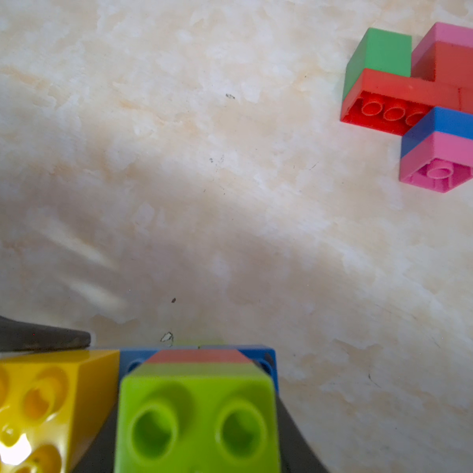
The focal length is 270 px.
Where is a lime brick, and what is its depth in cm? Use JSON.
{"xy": [198, 421], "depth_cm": 5.0}
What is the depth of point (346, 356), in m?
0.160
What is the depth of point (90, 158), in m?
0.203
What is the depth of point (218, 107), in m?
0.216
